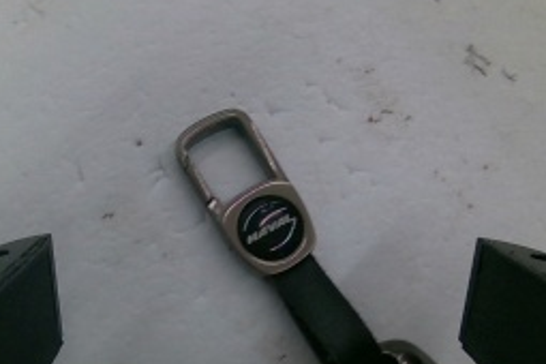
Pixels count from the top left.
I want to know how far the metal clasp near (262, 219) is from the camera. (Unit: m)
0.111 metres, roughly.
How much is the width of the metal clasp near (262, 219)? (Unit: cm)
My estimate is 2.1 centimetres.
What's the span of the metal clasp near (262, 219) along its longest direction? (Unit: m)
Maybe 0.043 metres.
